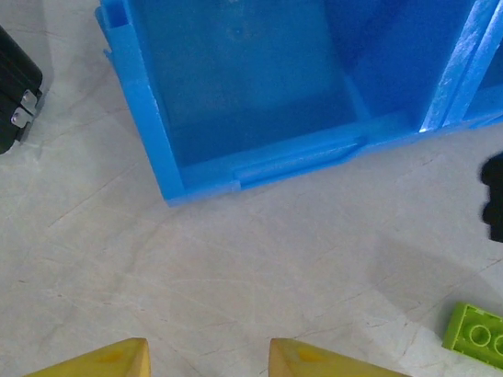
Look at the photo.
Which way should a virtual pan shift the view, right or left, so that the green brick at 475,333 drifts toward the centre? Right.
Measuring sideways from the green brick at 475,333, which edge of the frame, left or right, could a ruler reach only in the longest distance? Left.
